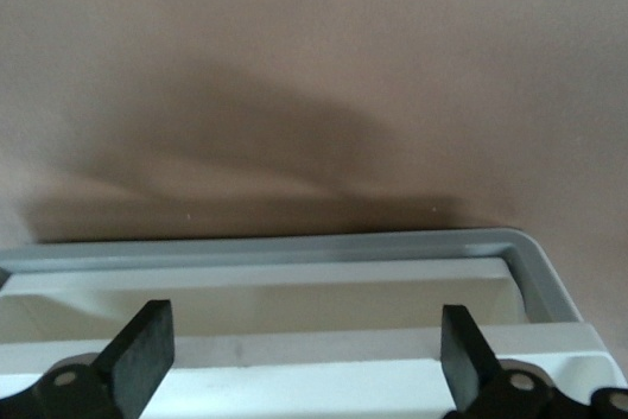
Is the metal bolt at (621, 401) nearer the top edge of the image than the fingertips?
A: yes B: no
B
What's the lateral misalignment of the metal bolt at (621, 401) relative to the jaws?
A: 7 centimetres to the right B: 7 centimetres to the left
A
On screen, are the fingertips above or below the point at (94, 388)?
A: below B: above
B
